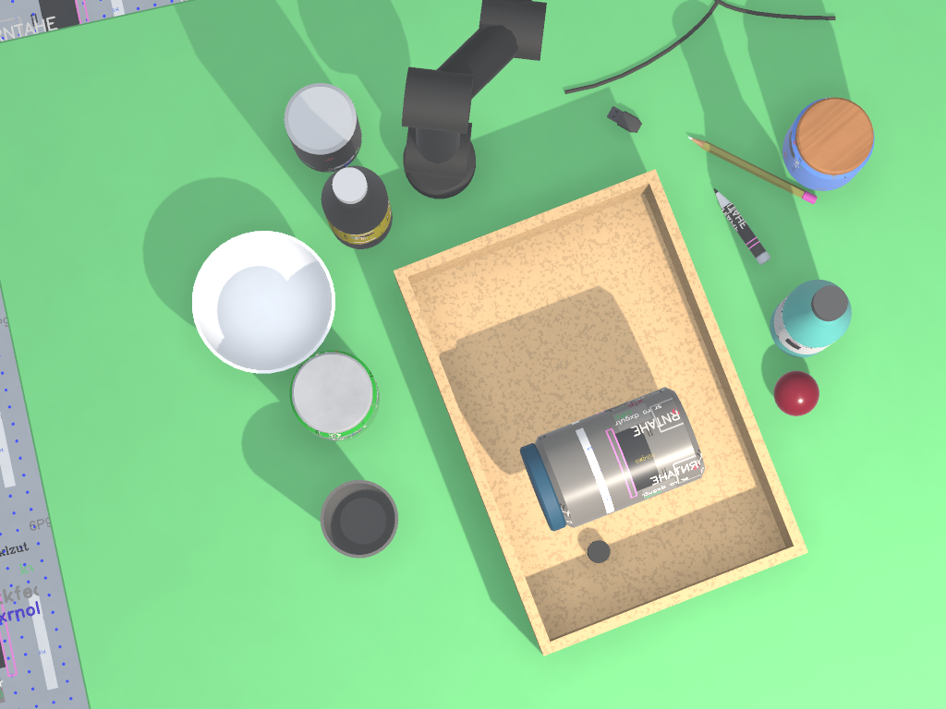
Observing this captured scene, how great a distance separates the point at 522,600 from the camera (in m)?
2.62

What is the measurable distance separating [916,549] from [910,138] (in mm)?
391

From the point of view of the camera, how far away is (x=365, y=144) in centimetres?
273.4

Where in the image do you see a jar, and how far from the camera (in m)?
(613,460), 2.579 m

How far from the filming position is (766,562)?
2.63 m

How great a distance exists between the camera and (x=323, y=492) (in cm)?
270.8

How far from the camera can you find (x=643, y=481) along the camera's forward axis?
8.490 ft

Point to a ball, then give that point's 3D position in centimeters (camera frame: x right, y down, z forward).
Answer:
(796, 393), at (30.1, 3.7, 267.1)

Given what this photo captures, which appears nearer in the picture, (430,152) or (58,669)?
(430,152)

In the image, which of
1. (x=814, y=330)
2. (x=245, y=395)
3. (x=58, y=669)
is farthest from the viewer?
(x=58, y=669)

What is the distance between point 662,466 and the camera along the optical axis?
8.479ft

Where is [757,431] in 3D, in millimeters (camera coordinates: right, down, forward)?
(261, 71, 2636)

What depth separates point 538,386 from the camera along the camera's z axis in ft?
8.90

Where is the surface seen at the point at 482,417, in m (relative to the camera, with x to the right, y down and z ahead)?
(0.009, 0.060, 2.710)

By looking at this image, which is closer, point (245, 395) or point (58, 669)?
point (245, 395)

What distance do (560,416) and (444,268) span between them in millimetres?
178

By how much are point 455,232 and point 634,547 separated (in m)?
0.34

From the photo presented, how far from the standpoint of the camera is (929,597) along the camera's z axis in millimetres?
2698

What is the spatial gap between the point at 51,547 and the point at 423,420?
0.85 metres
